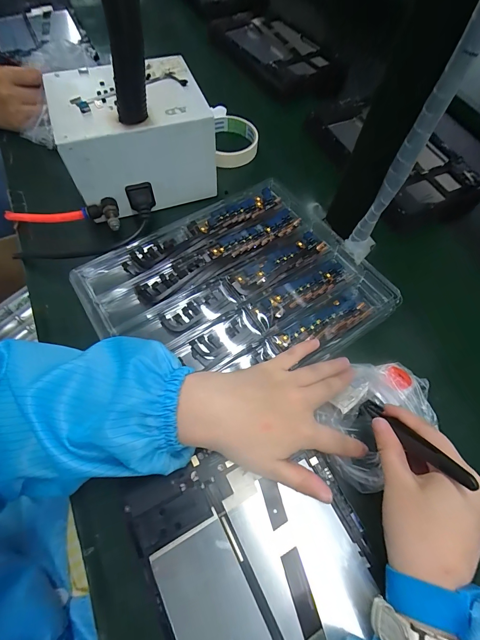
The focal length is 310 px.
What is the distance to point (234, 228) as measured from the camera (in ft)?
1.187

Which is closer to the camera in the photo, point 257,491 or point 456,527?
point 456,527

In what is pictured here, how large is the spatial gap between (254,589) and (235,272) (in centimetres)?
26.9

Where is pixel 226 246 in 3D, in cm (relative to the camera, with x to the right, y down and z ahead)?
(-1.5, -8.4, 35.2)

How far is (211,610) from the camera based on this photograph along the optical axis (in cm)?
20.8

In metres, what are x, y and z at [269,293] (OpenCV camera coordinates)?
(0.031, -0.028, 0.331)

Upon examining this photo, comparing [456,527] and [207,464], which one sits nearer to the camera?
[456,527]

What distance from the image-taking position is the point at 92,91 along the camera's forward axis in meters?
0.330

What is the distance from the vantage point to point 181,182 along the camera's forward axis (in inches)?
14.54

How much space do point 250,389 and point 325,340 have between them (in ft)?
0.394

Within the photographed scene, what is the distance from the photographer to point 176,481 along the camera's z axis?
239 mm

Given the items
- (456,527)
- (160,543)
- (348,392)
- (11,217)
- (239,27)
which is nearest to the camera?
(456,527)

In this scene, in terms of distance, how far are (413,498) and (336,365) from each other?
0.376ft

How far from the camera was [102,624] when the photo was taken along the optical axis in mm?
220

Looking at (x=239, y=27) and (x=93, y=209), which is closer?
(x=93, y=209)

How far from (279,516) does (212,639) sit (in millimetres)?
83

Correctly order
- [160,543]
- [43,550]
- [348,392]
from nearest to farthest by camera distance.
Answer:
1. [160,543]
2. [348,392]
3. [43,550]

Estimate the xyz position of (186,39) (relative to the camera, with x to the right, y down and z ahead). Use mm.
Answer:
(-115, -601, 664)

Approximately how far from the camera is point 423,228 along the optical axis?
1.362ft

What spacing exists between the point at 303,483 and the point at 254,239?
253 mm

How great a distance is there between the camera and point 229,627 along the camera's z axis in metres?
0.204

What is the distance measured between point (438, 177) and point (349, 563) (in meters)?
0.468

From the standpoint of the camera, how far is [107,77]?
33.3cm
